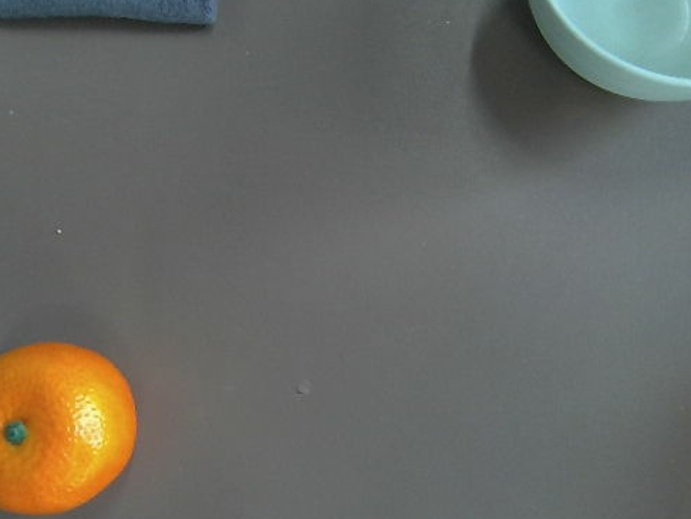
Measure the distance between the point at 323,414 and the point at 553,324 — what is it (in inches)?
4.55

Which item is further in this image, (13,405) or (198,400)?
(198,400)

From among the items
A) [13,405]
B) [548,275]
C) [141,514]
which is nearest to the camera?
[13,405]

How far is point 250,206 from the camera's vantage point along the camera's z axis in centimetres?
32.1

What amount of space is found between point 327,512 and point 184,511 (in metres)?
0.07

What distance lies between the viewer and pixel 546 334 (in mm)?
310

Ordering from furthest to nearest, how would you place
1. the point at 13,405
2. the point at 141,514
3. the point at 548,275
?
the point at 548,275, the point at 141,514, the point at 13,405

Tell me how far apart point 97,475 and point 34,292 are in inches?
4.05

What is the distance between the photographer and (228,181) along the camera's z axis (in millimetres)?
323

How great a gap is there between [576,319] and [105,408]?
21.4 centimetres

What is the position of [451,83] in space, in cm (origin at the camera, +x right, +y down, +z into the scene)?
(5.2, -8.7, 33.3)

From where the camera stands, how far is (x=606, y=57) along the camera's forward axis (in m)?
0.28

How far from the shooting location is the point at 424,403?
0.30m

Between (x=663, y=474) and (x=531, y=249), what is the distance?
0.12 meters

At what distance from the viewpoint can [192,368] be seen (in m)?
0.31

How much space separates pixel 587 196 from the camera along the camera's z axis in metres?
0.32

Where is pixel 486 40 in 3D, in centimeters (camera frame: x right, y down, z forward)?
(7.1, -11.0, 33.8)

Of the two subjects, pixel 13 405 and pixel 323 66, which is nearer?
pixel 13 405

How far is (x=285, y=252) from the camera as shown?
317 millimetres

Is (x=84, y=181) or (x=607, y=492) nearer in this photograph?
(x=607, y=492)

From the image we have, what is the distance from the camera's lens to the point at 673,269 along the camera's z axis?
31.7 cm

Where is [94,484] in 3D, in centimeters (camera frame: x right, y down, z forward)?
(-10.2, 9.1, 25.9)

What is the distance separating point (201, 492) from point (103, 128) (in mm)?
184
